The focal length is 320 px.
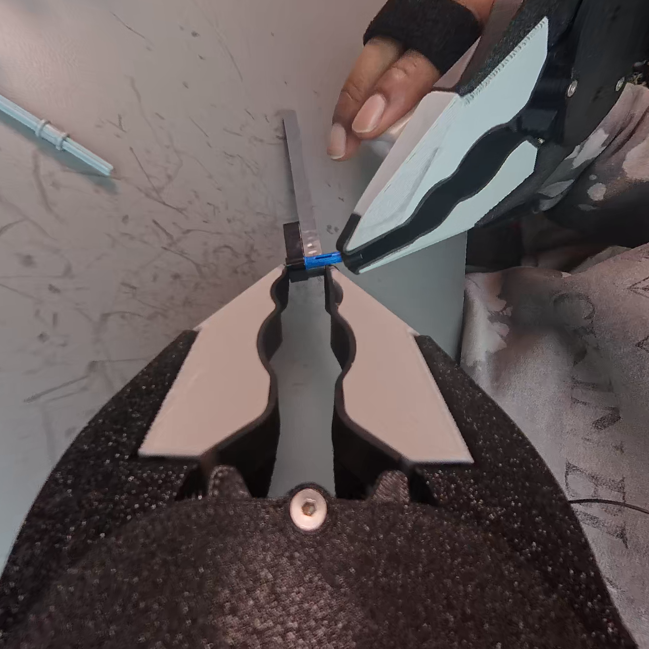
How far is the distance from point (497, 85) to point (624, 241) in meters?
0.290

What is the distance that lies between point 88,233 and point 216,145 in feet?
0.259

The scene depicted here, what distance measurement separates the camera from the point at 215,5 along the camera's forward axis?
168 mm

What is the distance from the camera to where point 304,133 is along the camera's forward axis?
0.651 ft

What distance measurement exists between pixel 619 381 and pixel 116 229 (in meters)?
0.292

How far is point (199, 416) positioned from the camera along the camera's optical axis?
71mm

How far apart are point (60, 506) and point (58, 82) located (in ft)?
0.501

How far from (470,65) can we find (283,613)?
148 millimetres

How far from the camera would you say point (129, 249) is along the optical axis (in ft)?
0.405

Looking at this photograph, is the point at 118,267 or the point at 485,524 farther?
the point at 118,267

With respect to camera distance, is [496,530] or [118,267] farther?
[118,267]

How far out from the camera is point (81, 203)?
4.50 inches

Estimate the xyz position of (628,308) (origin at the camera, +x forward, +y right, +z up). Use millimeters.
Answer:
(227, 202, 13)

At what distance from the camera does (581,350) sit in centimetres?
23.6

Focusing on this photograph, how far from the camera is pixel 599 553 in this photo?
0.189m

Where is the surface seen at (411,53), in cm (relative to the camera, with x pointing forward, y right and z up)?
(11.8, 3.3, 10.6)

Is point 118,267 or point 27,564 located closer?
point 27,564

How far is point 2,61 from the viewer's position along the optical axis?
0.338ft

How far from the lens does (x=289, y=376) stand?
0.164 m

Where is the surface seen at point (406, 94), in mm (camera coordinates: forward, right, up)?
(120, 31, 91)

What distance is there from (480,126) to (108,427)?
0.150m
